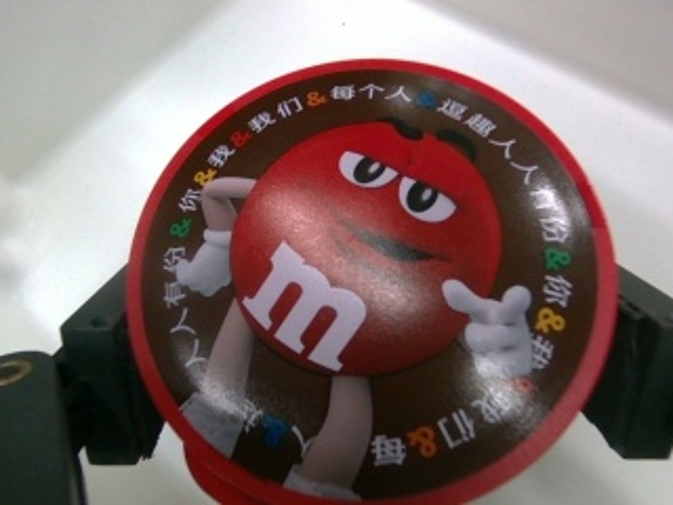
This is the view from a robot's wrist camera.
In the depth comparison of pixel x=287, y=64 and pixel x=615, y=207, the closer one is pixel x=615, y=207.
Seen from the camera, pixel x=118, y=152 lies at a depth of 6.7 inches.
Relative to the camera, pixel x=602, y=440 sits at a depth of 4.5 inches.
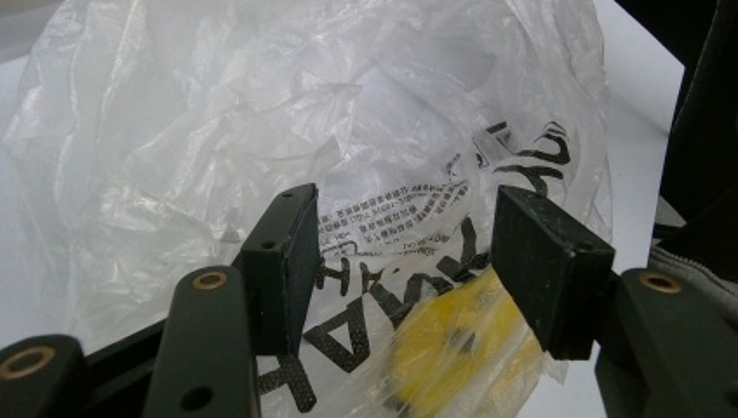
In the depth comparison of pixel x=597, y=253 and pixel x=477, y=162, the closer one is pixel x=597, y=253.
Seen from the camera, pixel x=437, y=340 lies at a depth of 5.2 inches.
Relative to the camera, pixel x=249, y=74 sits at a depth of 7.3 inches.
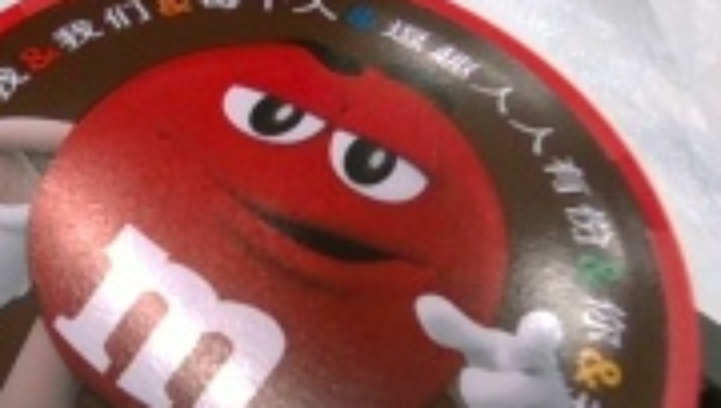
Seen from the camera, the red candy jar at x=262, y=334 lies at a depth of 2.6 inches.
Relative to the camera, pixel x=162, y=226 sits at a depth of 2.7 inches.
